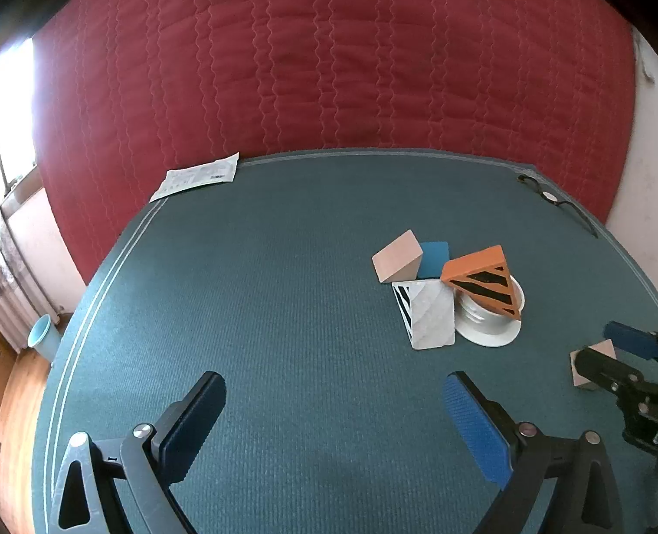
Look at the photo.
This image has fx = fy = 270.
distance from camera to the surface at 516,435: 0.054m
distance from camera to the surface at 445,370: 0.139m
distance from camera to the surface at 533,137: 0.415m
